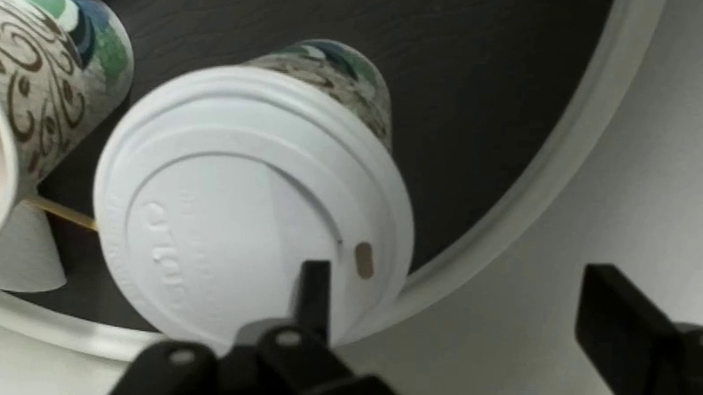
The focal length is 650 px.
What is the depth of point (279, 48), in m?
0.274
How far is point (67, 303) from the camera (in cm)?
36.1
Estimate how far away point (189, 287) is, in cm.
18.1
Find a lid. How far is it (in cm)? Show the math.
Position in the image: (232, 201)
Edges: (96, 217), (408, 196)
Apparent span = sqrt((408 - 96)^2 + (217 - 196)^2) = 313 px
Physical span: about 8.6 cm
Distance from the camera = focal length * physical span / apparent span = 650 * 8.6 / 313 = 17.9 cm
